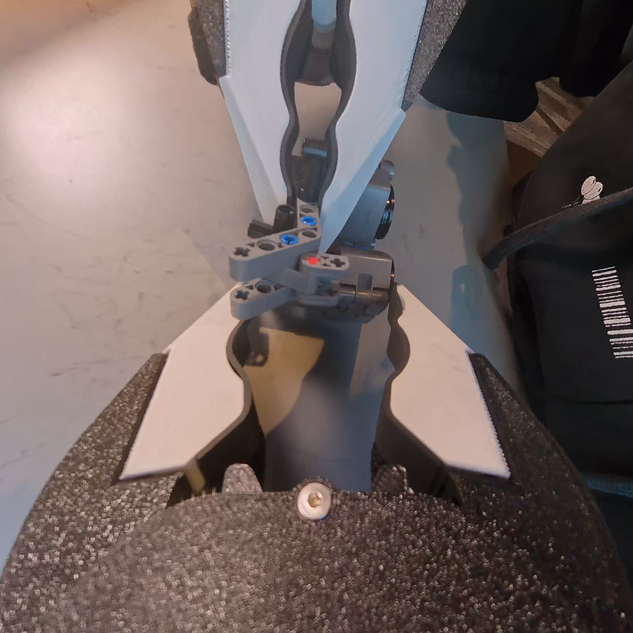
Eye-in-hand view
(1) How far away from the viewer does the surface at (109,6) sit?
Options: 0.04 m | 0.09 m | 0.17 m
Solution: 0.17 m
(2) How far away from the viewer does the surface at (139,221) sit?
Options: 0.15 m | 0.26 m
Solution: 0.15 m
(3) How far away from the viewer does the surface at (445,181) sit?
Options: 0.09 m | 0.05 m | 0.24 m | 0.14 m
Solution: 0.24 m
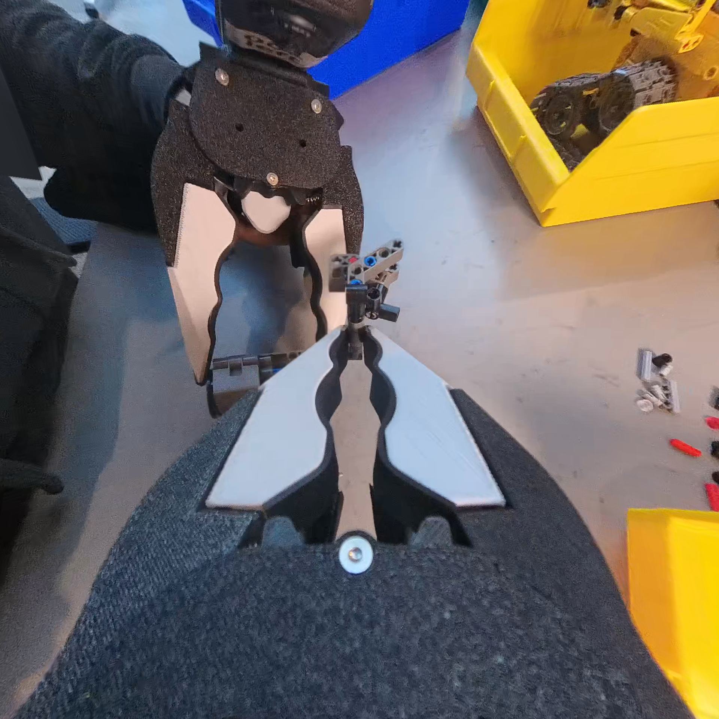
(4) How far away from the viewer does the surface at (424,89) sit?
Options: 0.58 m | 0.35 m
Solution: 0.35 m
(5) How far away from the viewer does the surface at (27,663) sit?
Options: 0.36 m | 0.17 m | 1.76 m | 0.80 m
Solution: 0.17 m
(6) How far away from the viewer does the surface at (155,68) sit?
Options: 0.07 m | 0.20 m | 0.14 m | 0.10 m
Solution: 0.20 m
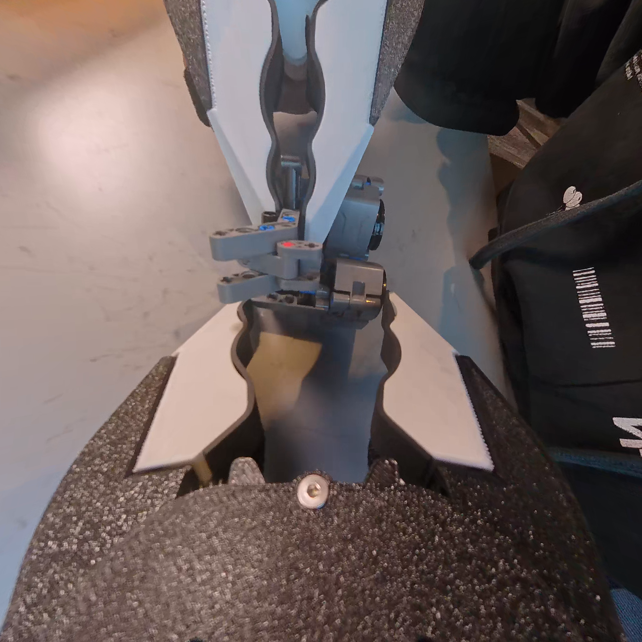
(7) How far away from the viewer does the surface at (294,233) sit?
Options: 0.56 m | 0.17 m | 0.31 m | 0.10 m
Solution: 0.10 m
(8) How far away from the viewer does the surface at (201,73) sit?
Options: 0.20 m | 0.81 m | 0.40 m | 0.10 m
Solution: 0.10 m
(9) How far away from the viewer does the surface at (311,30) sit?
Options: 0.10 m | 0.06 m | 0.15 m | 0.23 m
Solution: 0.10 m
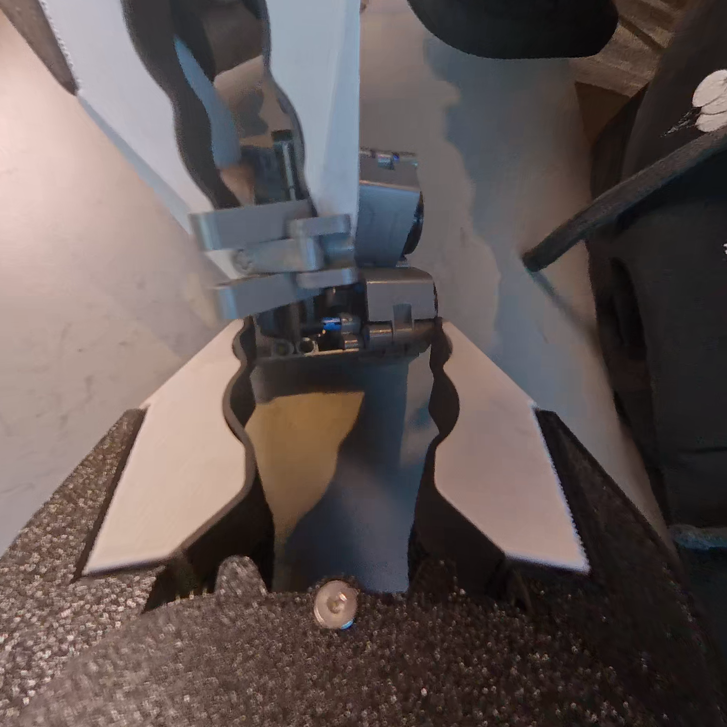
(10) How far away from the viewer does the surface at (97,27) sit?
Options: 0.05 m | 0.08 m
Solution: 0.08 m
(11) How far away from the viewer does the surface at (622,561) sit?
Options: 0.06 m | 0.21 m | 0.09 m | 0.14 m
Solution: 0.06 m
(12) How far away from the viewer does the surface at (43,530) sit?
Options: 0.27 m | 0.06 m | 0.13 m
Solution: 0.06 m
